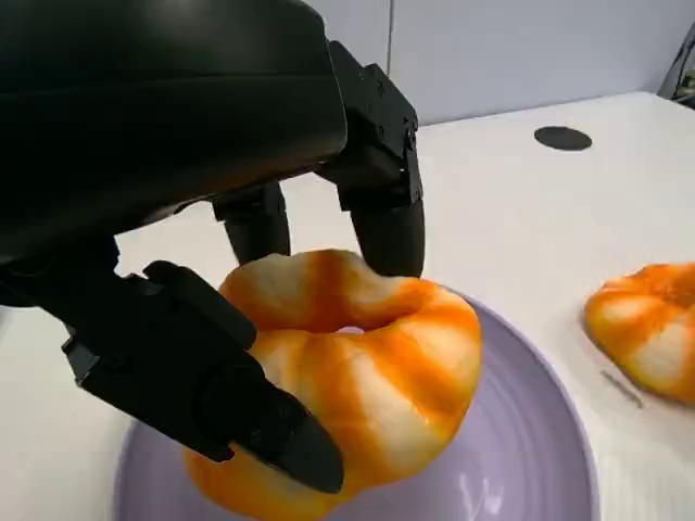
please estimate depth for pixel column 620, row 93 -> 54.1 cm.
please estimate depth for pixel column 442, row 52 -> 43.8 cm.
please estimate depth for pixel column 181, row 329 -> 8.0 cm.
